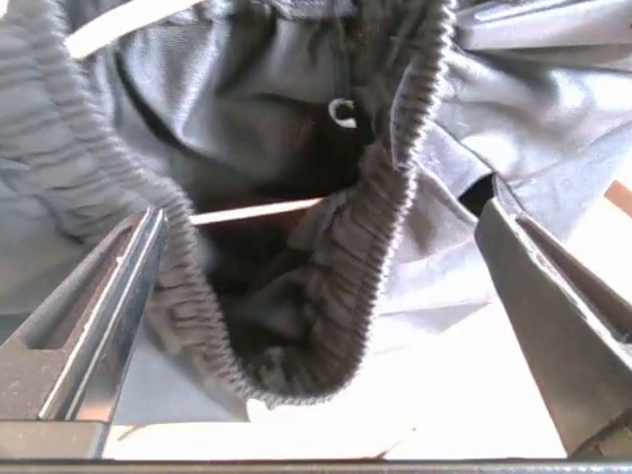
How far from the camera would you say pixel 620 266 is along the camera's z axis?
55.05 inches

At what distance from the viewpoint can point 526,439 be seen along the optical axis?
3.759 feet

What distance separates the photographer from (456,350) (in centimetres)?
125.3

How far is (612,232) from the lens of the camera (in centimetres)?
146.2

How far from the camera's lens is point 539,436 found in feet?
3.770

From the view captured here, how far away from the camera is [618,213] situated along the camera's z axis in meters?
1.497

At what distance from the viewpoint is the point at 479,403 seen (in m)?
1.184

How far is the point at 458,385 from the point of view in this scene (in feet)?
3.949
